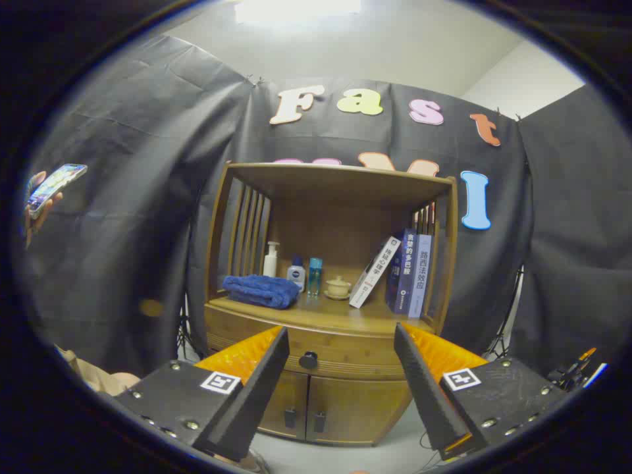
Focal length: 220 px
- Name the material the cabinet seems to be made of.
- Brown wood
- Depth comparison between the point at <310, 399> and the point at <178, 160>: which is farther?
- Probably the point at <178, 160>.
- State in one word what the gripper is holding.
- Nothing
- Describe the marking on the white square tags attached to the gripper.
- Each tag has a black-and-white geometric pattern, like a fiducial marker.
